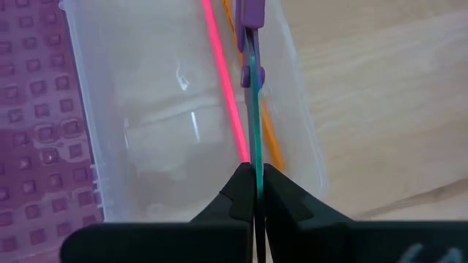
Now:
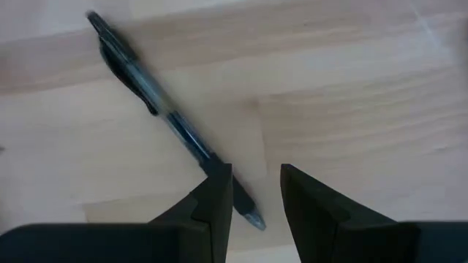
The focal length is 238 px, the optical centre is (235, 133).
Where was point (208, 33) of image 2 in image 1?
out of view
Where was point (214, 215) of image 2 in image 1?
on the gripper
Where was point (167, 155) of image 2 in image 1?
out of view
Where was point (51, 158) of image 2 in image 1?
out of view
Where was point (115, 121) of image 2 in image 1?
out of view
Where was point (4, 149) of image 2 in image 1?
out of view
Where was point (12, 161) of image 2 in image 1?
out of view
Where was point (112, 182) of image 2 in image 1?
out of view
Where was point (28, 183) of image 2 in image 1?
out of view
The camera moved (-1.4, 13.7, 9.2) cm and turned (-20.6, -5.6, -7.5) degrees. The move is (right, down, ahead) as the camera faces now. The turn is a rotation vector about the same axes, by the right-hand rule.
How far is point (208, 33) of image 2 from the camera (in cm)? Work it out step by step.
Match in image 1: out of view, so can't triangulate
Depth by eye ≈ 12.1 cm
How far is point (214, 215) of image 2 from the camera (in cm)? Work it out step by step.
Match in image 1: it moves with the camera, so can't triangulate
Depth by eye ≈ 6.4 cm
